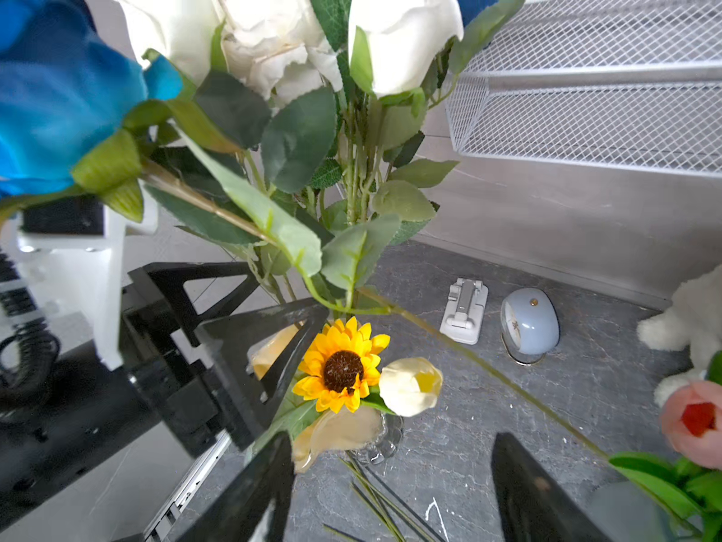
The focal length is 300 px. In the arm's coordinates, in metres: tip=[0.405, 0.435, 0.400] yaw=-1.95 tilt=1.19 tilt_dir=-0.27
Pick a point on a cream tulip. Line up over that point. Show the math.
Cream tulip: at (411, 379)
Going straight down, the gripper lands at: (480, 526)
Error right in the image ≈ -0.013 m
Error up in the image ≈ 0.051 m
Image right, in the arm's axes = (cos(yaw), sin(yaw)) = (cos(-1.95), sin(-1.95)) = (-0.370, -0.929)
Image up, in the arm's axes = (-sin(yaw), cos(yaw)) = (0.929, -0.370)
Move = error right × image right + error up × image up = -0.013 × (-0.370, -0.929) + 0.051 × (0.929, -0.370) = (0.052, -0.007) m
Goal = tip + move = (0.405, 0.435) + (0.052, -0.007) = (0.457, 0.428) m
Distance to move = √(0.052² + (-0.007)²) = 0.052 m
Lined up to begin with (within 0.02 m)? 0.052 ≥ 0.02, so no
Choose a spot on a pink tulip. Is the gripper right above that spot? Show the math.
Pink tulip: at (715, 427)
Going straight down, the gripper lands at: (480, 526)
Error right in the image ≈ 0.121 m
Error up in the image ≈ 0.015 m
Image right, in the arm's axes = (cos(yaw), sin(yaw)) = (cos(-1.95), sin(-1.95)) = (-0.370, -0.929)
Image up, in the arm's axes = (-sin(yaw), cos(yaw)) = (0.929, -0.370)
Move = error right × image right + error up × image up = 0.121 × (-0.370, -0.929) + 0.015 × (0.929, -0.370) = (-0.031, -0.118) m
Goal = tip + move = (0.405, 0.435) + (-0.031, -0.118) = (0.374, 0.317) m
Distance to move = √((-0.031)² + (-0.118)²) = 0.122 m
Lined up (within 0.02 m)? 0.122 ≥ 0.02, so no
